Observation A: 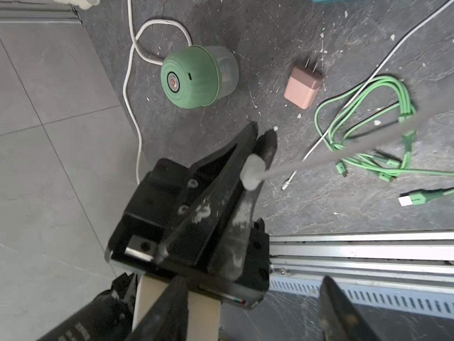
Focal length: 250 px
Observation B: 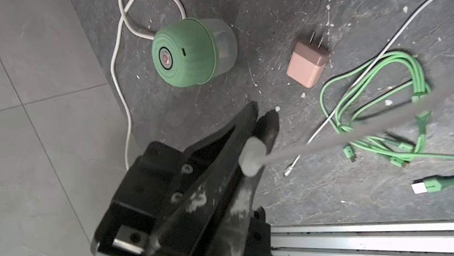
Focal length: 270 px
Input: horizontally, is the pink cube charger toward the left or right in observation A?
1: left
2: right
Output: 2
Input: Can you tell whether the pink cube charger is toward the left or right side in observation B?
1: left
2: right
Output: 2
